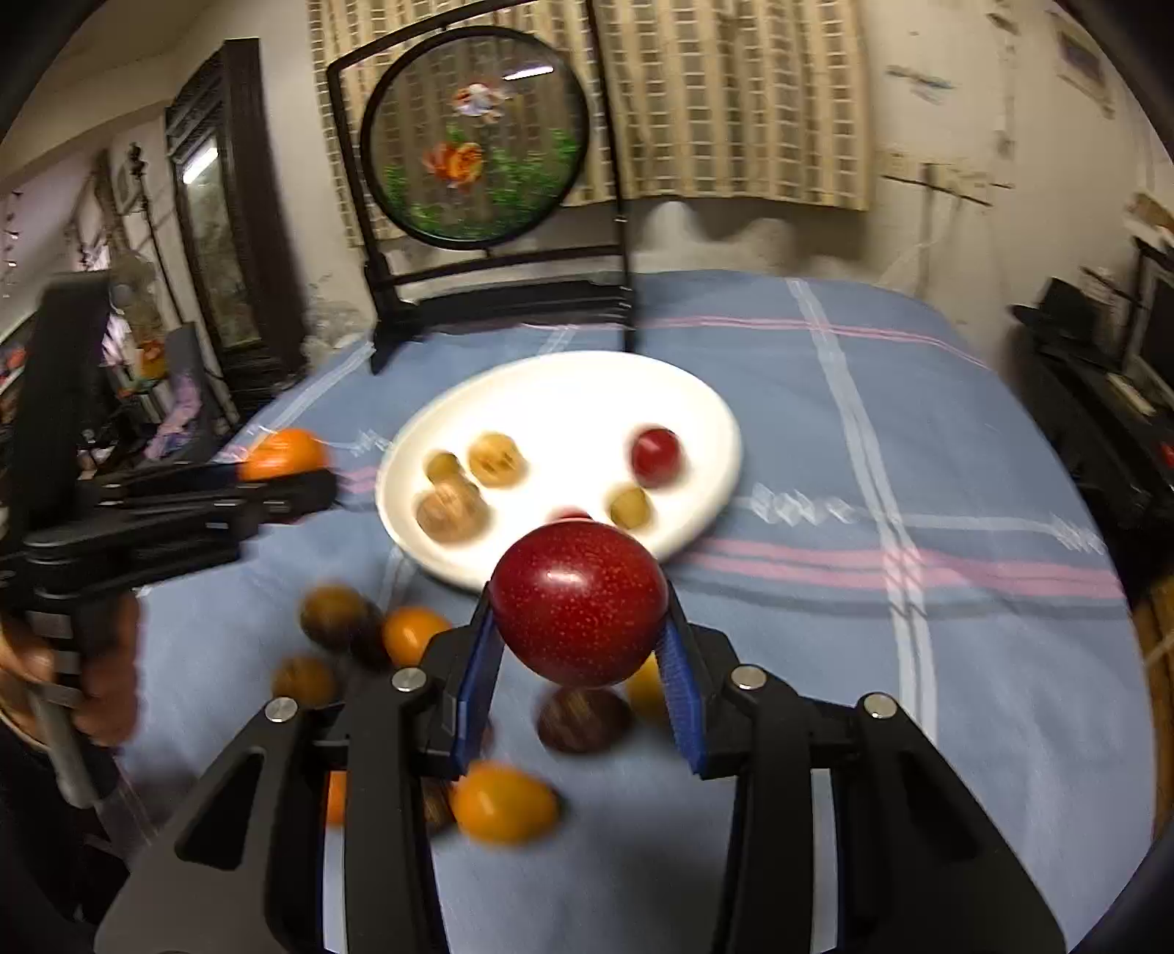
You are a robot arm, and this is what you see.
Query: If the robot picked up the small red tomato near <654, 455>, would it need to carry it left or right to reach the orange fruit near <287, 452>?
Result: Left.
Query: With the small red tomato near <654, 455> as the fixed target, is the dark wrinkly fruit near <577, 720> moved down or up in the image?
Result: Up.
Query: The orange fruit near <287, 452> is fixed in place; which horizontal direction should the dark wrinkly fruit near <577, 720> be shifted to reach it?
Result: Left.
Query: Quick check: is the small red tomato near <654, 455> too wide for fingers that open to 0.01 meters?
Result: Yes.
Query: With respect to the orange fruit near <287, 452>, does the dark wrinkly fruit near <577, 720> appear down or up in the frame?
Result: Down.
